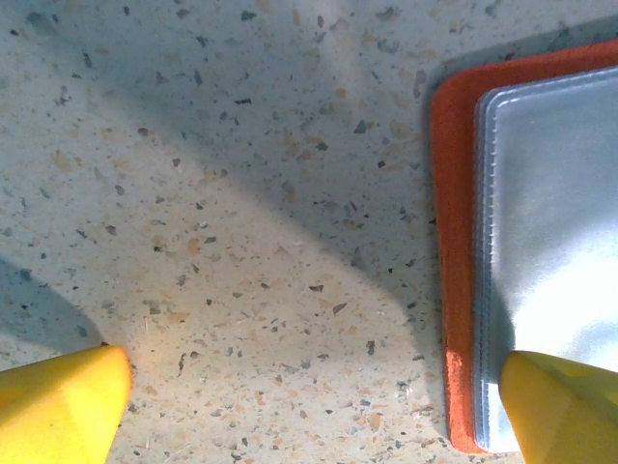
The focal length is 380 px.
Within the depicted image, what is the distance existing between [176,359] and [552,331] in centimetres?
9.3

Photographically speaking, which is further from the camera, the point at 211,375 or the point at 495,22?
the point at 211,375

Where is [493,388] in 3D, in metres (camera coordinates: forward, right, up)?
(0.096, 0.048, -0.040)

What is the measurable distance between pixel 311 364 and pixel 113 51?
82mm

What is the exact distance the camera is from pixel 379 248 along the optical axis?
0.279ft

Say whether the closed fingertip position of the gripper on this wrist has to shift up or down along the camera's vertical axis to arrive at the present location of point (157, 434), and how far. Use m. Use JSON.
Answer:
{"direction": "down", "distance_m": 0.022}

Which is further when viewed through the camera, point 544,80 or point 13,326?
point 13,326

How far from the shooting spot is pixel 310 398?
10.0 centimetres

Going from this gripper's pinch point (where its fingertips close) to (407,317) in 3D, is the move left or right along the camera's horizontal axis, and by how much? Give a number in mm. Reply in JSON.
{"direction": "right", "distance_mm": 23}

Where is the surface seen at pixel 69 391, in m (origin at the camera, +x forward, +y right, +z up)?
(0.072, -0.047, -0.031)

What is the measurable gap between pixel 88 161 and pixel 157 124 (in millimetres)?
17

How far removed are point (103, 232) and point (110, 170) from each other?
1.4 cm

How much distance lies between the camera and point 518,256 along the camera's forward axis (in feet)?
0.27

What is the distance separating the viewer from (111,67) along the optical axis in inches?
2.81

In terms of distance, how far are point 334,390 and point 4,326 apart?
0.275ft

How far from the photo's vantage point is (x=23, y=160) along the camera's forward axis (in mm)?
77

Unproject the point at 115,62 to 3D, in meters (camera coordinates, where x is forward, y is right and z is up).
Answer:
(0.071, -0.037, 0.032)

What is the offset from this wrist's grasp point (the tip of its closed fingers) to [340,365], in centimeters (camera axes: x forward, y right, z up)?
(0.3, 0.7, 0.0)

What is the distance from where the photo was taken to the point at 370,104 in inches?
2.93

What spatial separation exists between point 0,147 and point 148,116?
1.25 inches

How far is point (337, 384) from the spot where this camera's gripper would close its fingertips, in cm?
1.0

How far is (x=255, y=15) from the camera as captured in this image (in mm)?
69

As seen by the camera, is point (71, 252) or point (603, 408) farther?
point (71, 252)

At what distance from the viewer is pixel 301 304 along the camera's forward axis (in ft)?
0.29

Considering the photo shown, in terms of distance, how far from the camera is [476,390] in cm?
9.7
